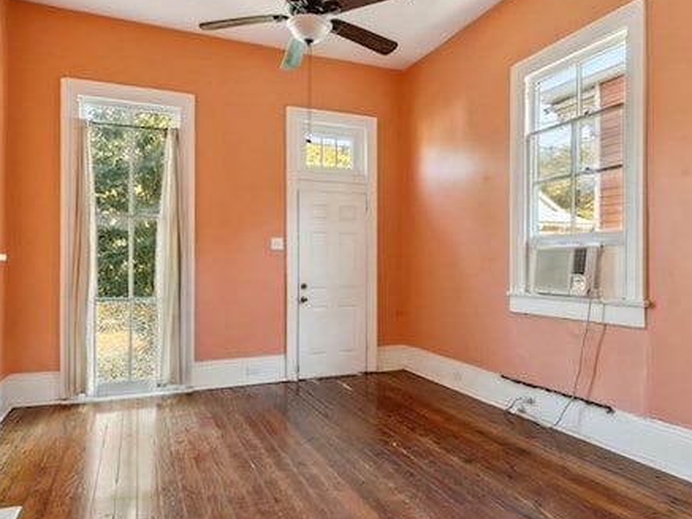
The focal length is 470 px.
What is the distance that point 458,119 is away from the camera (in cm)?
469

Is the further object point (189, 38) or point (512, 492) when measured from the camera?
point (189, 38)

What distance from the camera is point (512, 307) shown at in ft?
13.0

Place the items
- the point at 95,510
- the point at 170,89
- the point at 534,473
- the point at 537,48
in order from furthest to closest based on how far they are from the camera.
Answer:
the point at 170,89 > the point at 537,48 > the point at 534,473 > the point at 95,510

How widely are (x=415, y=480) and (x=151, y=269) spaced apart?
10.2 feet

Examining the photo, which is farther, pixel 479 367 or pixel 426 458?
pixel 479 367

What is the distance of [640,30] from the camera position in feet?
9.75

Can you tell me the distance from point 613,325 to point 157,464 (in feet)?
9.94

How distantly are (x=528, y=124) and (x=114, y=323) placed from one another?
4.04 metres

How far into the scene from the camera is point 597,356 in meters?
3.21

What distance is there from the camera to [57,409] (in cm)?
390

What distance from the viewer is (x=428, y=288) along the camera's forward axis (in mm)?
5124

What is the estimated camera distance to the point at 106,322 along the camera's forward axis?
4.33m

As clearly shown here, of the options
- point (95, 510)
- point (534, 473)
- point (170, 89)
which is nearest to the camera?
point (95, 510)

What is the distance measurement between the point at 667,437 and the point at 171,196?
420 centimetres

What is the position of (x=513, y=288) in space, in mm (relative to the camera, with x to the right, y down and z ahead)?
(1393, 247, 3941)

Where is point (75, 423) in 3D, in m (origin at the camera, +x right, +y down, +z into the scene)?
(-2.08, 1.26, 3.57)

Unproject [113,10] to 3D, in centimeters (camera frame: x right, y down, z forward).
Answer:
(-206, -220, 418)

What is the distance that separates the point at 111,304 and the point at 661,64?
460 centimetres

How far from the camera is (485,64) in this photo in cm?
432

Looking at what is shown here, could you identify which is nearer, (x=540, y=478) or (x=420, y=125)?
(x=540, y=478)

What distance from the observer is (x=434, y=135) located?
199 inches

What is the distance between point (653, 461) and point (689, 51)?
2390mm
